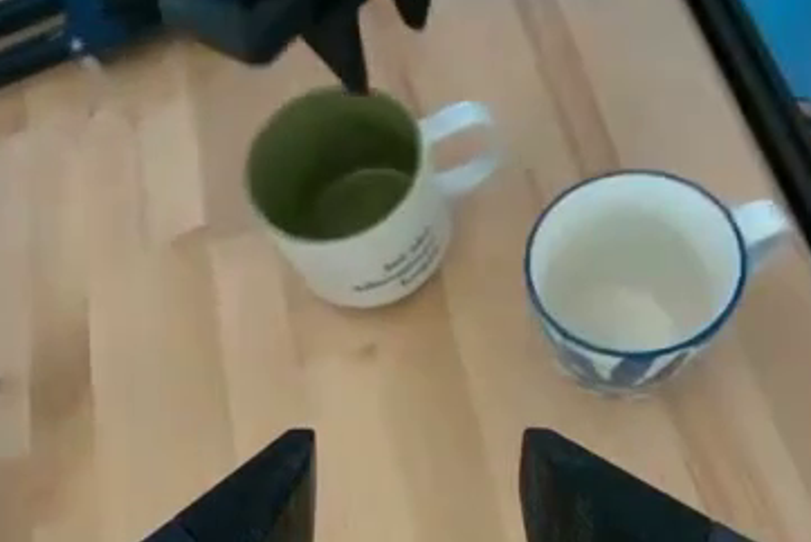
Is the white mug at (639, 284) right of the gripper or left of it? right
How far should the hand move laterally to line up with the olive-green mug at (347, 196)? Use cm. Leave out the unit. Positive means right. -1.2
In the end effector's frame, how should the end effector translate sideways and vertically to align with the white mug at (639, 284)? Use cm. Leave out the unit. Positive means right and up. 14.6, -5.6
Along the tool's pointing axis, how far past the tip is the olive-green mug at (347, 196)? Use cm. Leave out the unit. 36.1
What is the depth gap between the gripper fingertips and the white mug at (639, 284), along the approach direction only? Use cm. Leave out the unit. 28.1
